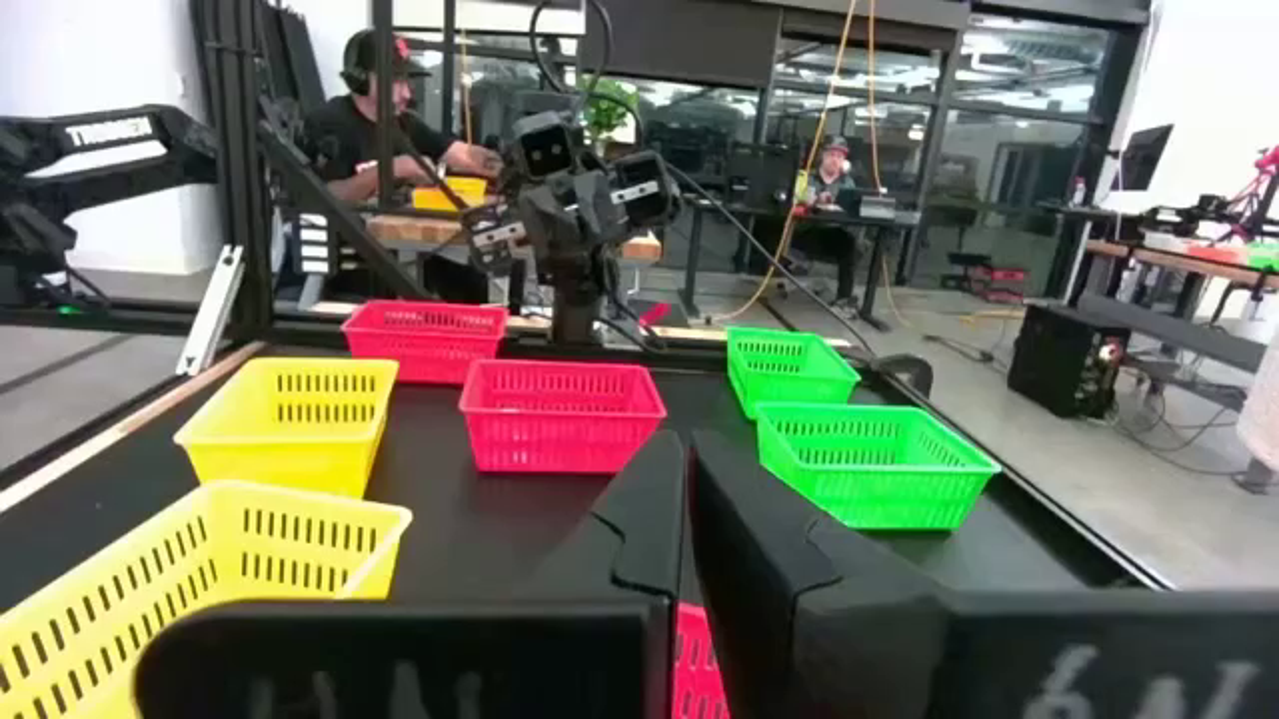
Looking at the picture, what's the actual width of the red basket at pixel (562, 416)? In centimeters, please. I'd put it at 14.5 cm.
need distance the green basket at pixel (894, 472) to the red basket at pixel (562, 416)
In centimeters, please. approx 23.0 cm
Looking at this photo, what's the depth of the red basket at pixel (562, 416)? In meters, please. Depth: 0.465 m.
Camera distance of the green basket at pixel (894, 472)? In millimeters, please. It's roughly 436 mm from the lens.
